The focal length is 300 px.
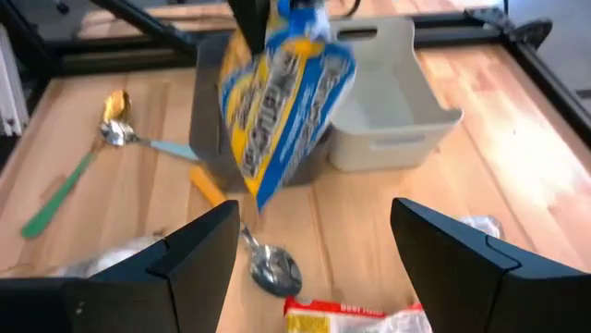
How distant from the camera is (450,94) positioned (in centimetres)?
43.2

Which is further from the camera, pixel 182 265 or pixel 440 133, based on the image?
pixel 440 133

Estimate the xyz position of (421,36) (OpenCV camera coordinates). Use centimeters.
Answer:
(20.7, -20.9, 48.6)

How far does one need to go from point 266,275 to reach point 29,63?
1.516 feet

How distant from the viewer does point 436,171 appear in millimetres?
358

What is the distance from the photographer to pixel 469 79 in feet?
1.47

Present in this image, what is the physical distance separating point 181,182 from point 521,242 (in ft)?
1.23

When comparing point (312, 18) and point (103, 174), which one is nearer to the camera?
point (312, 18)

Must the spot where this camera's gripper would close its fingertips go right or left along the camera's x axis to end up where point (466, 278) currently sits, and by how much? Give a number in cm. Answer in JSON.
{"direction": "right", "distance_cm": 3.2}

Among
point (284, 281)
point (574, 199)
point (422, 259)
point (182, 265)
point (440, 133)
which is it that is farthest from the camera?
point (574, 199)

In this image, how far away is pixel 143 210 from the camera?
1.093 feet

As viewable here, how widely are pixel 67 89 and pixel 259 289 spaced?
41.9 cm

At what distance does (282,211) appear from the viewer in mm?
332

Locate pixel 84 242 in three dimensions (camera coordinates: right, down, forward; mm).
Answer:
(-220, 81, 312)

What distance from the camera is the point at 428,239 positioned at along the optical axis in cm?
9.2

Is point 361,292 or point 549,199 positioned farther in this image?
point 549,199

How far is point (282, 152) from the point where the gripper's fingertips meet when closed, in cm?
7.6

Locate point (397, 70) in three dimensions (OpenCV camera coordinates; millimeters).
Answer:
(152, -138, 439)

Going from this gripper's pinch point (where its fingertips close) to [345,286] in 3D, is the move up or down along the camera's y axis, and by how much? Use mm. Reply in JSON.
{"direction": "down", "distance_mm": 97}

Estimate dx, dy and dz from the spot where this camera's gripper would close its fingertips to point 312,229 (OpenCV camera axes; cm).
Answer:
(0.9, 5.0, 20.9)

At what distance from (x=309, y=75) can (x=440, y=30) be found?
45.7cm

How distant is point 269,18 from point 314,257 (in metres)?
0.22

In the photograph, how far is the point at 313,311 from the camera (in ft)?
0.80

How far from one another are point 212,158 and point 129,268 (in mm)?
223

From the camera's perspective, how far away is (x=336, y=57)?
0.524ft

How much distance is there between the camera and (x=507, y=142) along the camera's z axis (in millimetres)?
379

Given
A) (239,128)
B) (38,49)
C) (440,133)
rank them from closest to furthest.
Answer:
(239,128)
(440,133)
(38,49)
